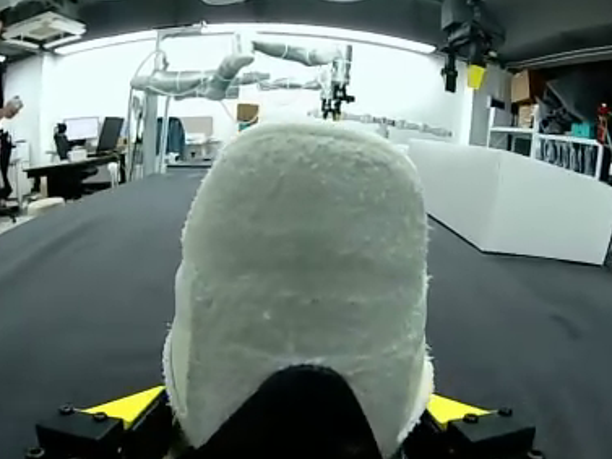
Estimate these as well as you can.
The spot at 101,21 has a depth from the camera of 3.8 m.
The spot at 90,78 has a depth from the camera of 4.2 m.
The segment joining the spot at 90,78 and the spot at 538,145 has a length of 6.2 m.
The distance between the lens and the spot at 492,133 is 4.3 m.
From the spot at 213,315 to the spot at 458,158 it is 0.5 m.
